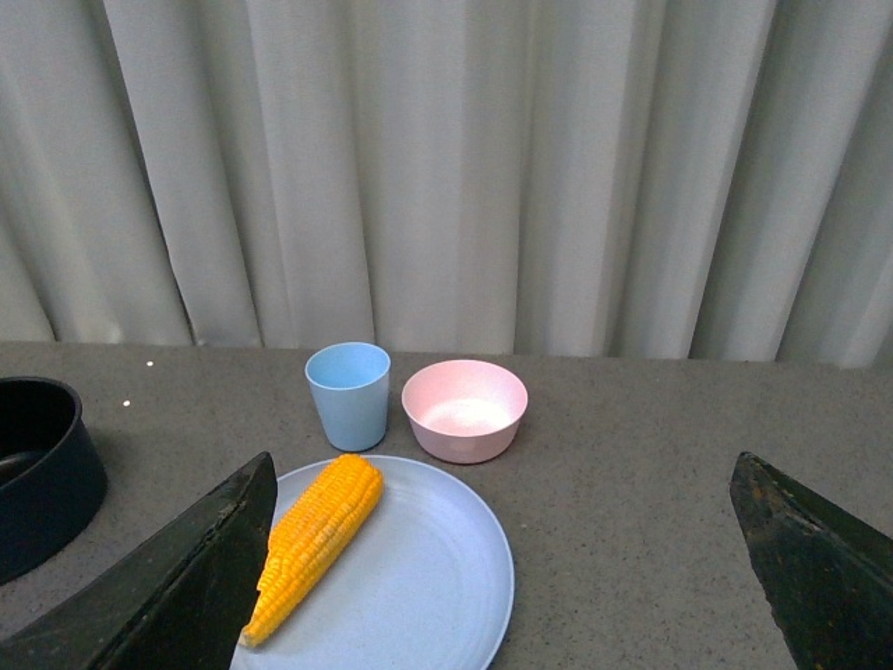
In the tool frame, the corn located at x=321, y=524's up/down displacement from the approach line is 23.7cm down.
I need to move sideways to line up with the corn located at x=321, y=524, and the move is 9.7cm to the left.
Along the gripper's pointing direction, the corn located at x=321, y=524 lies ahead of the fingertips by 19.7cm.
